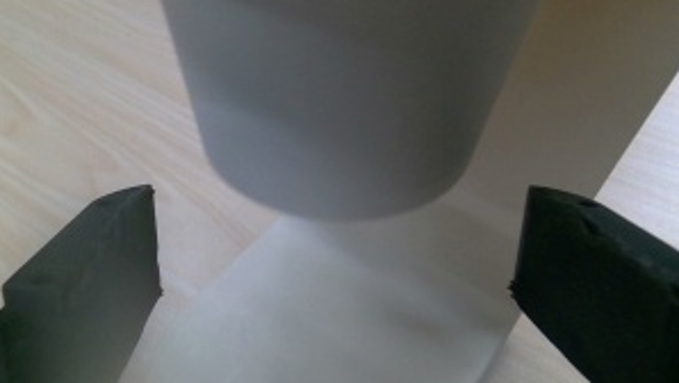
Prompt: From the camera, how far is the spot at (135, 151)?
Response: Somewhere near 26 centimetres.

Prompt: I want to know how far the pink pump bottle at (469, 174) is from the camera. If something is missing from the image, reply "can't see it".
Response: can't see it

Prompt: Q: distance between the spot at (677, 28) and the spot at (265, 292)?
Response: About 15 centimetres, straight-line.

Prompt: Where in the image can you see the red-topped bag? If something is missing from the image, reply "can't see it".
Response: can't see it

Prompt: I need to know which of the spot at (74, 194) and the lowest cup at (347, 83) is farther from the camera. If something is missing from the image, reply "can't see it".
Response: That would be the spot at (74, 194).

